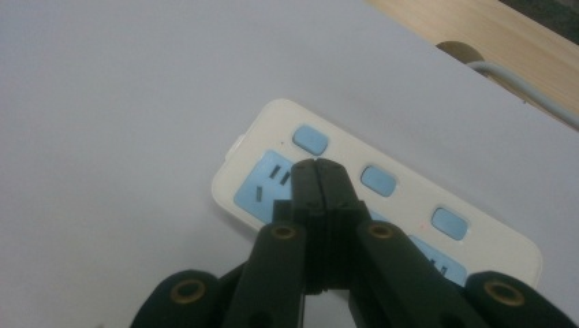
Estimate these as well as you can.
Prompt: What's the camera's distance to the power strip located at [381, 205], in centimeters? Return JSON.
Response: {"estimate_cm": 15.3}

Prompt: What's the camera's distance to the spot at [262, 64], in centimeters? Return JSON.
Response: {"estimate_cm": 20.9}

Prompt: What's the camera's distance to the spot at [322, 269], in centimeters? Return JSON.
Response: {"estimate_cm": 8.3}

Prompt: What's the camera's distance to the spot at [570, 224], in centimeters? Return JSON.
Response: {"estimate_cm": 18.8}

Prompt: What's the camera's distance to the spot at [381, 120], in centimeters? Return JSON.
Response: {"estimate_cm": 20.1}

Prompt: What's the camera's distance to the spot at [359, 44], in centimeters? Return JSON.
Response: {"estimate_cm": 21.8}

